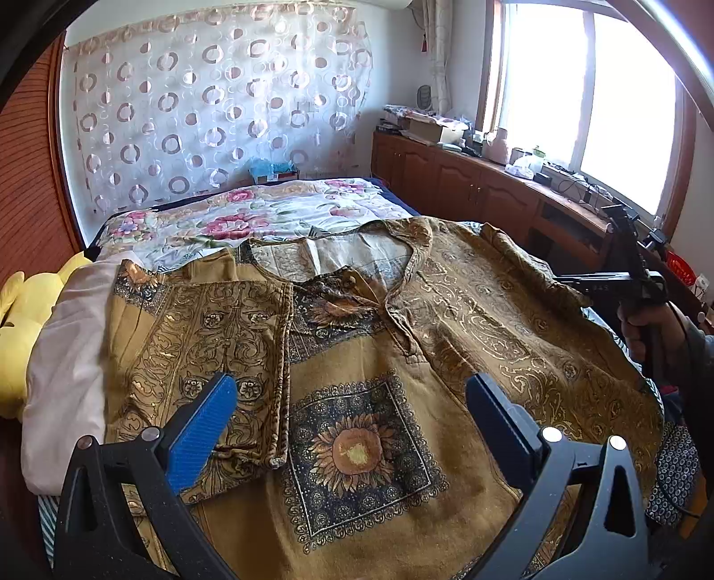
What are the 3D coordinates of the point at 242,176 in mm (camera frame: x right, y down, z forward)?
(-764, -885, 1712)

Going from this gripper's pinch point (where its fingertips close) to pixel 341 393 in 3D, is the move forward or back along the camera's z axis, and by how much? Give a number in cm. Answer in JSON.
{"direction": "forward", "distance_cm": 5.2}

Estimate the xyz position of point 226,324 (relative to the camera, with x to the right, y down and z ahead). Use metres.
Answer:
(-0.108, 0.020, 0.225)

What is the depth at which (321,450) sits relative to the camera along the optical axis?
0.149m

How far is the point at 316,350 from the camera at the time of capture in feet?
0.705

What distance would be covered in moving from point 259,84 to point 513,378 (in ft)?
6.661

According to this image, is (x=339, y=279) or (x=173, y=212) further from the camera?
(x=173, y=212)

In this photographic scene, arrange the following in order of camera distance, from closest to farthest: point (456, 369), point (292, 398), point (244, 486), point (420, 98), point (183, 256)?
point (244, 486)
point (292, 398)
point (456, 369)
point (183, 256)
point (420, 98)

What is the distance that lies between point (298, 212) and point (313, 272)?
2.815 feet

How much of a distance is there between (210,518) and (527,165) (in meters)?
1.741

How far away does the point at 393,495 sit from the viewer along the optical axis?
13.3cm

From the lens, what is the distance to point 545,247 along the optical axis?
1137 mm

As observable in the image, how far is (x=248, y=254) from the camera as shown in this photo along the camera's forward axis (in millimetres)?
307

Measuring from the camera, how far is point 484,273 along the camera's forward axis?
0.312m

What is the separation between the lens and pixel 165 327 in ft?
0.687

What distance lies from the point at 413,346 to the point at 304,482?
0.423ft

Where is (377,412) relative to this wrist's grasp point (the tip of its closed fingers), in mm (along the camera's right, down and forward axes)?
(19, 41, 44)

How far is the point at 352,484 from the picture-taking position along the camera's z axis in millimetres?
138

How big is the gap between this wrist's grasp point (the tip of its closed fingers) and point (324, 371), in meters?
0.069

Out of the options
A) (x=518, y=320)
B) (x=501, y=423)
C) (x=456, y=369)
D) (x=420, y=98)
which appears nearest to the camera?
(x=501, y=423)

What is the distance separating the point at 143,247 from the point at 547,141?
2183mm

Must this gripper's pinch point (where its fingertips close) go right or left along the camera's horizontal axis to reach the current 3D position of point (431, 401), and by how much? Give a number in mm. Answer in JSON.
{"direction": "right", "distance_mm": 59}

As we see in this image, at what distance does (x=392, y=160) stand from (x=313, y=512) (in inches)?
84.19

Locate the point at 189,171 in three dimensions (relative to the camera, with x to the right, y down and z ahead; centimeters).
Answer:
(-109.3, -88.1, 150.1)

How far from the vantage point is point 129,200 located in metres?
1.371

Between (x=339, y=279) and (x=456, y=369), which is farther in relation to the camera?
(x=339, y=279)

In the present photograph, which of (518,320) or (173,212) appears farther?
(173,212)
